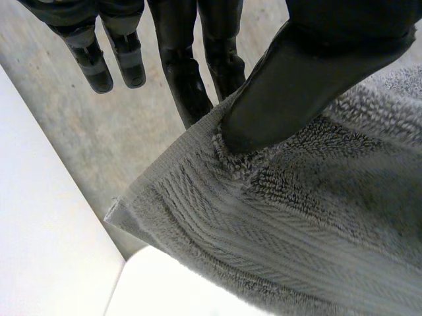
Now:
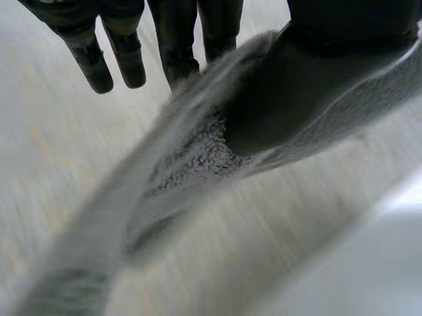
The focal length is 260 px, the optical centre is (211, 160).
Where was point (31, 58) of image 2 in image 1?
out of view
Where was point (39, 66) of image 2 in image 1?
out of view
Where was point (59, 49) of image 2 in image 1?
out of view
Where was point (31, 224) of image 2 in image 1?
[86, 100]
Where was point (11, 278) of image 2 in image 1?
[76, 140]
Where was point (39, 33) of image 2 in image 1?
out of view
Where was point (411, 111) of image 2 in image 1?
out of view
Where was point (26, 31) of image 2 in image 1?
out of view
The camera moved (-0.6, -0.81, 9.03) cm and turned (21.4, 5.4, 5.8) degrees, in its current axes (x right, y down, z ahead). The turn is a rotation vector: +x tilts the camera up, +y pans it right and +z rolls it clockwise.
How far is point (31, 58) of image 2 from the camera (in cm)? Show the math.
Same point in image 1: out of view, so can't triangulate
Estimated depth ≈ 61.2 cm
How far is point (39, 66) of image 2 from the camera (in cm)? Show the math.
Same point in image 1: out of view, so can't triangulate
Estimated depth ≈ 61.2 cm
